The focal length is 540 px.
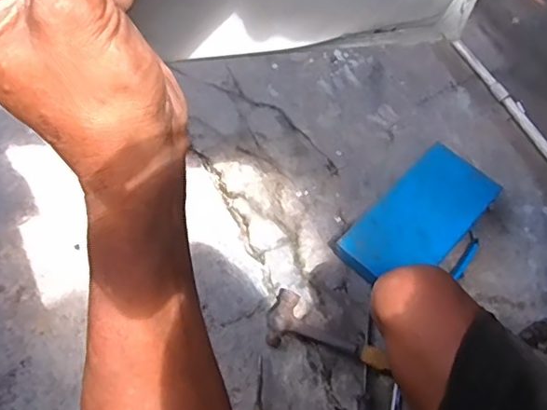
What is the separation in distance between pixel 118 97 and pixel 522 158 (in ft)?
3.34

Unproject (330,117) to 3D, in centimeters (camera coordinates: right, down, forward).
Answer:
(11.6, -17.7, 108.5)

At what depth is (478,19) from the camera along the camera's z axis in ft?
4.01

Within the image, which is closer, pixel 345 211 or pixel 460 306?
pixel 460 306

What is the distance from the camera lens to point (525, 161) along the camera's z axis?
105.3cm

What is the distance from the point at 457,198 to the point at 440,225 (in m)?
0.06

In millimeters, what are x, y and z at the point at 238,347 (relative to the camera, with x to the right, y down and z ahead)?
(-56, 227, 863)

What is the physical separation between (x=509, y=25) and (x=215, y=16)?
104.2 cm

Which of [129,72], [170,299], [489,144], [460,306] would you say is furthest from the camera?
[489,144]

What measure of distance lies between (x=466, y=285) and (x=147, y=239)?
0.79 metres

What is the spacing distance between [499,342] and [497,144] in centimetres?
60.3

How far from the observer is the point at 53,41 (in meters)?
0.20

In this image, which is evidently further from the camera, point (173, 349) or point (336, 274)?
point (336, 274)

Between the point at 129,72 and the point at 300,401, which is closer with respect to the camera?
the point at 129,72

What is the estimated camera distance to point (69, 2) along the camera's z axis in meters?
0.19

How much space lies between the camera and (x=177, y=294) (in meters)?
0.26

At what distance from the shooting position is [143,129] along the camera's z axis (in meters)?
0.22

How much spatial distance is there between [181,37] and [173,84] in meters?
0.15

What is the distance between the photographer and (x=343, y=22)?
0.42 metres

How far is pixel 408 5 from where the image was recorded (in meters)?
0.43

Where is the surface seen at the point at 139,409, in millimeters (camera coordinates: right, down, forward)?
(-64, 98, 261)

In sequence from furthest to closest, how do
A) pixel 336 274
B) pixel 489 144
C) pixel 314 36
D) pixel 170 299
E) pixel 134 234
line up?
1. pixel 489 144
2. pixel 336 274
3. pixel 314 36
4. pixel 170 299
5. pixel 134 234

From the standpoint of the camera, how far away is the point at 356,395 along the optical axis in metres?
0.82
